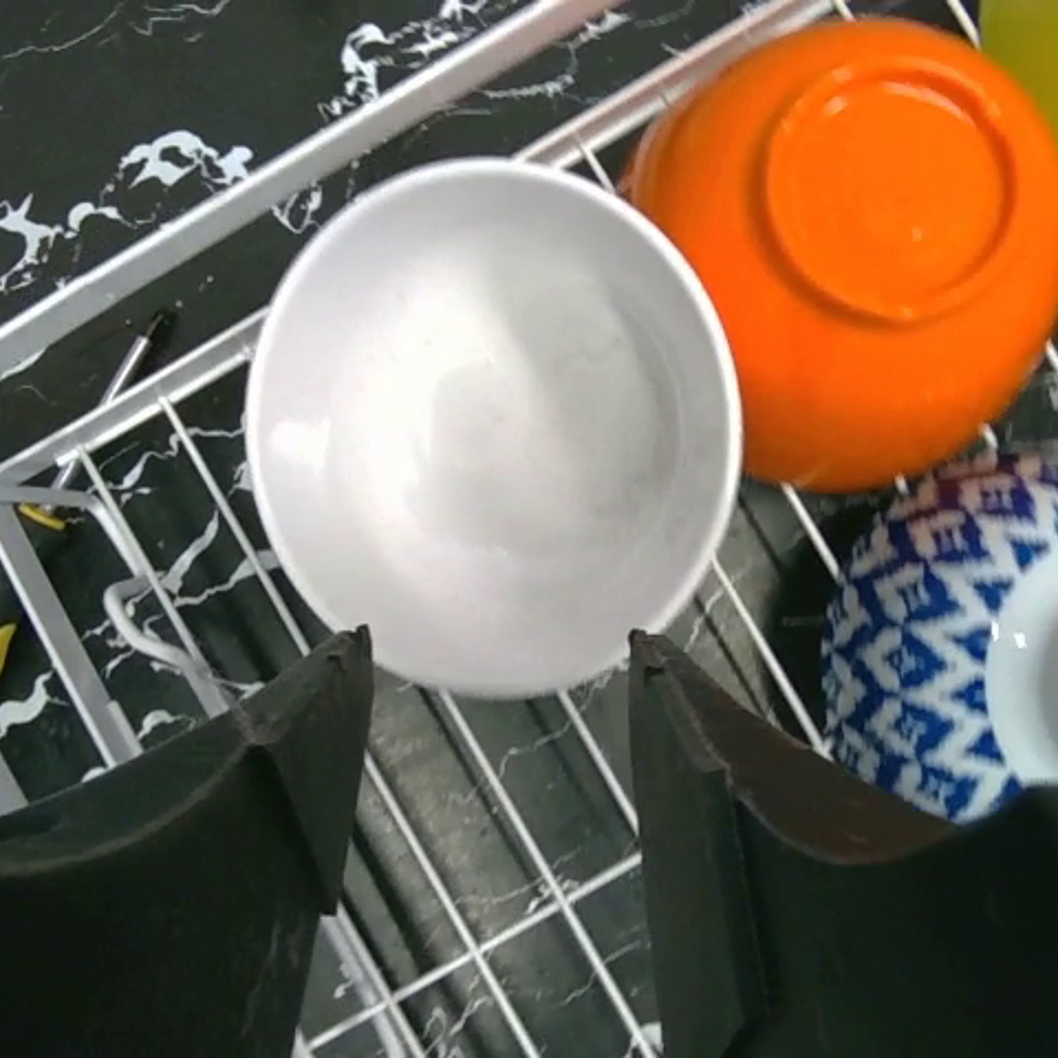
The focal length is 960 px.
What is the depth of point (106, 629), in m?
0.300
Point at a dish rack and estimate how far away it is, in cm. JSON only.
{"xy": [382, 990], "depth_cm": 29.3}
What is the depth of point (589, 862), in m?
0.294
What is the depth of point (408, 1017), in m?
0.294
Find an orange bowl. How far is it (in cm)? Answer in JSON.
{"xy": [849, 181], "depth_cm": 19.6}
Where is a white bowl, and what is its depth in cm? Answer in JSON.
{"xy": [492, 419], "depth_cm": 22.9}
